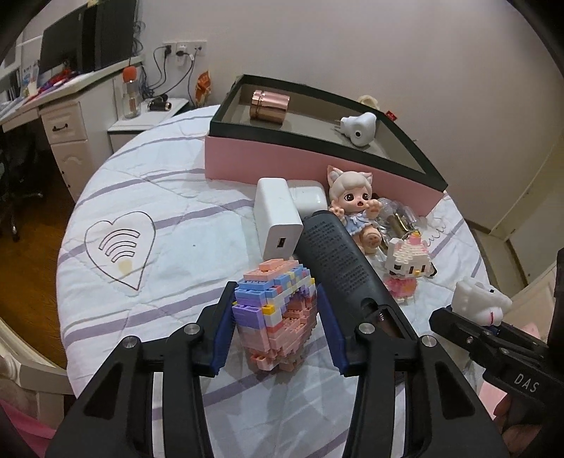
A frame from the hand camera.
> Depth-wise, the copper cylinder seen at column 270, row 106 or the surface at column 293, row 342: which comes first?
the surface at column 293, row 342
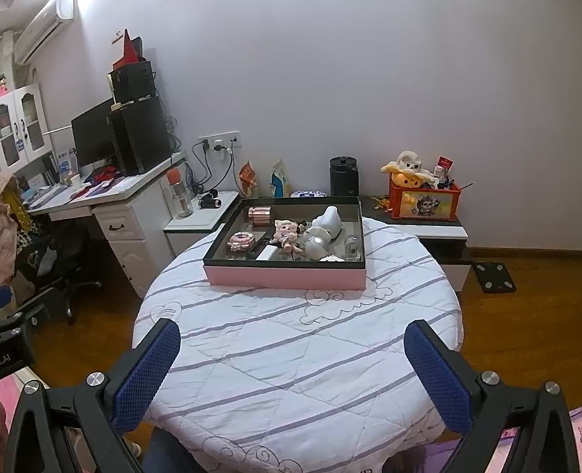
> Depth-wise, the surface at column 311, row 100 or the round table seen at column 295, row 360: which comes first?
the round table seen at column 295, row 360
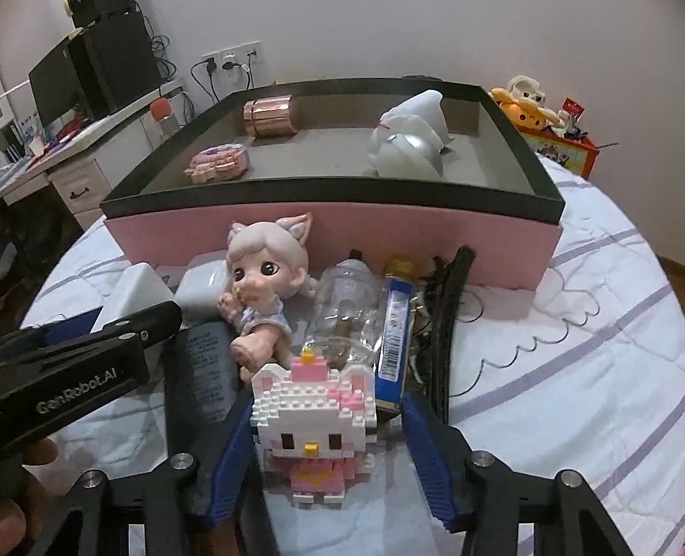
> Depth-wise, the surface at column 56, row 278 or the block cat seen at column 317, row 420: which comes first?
the block cat seen at column 317, row 420
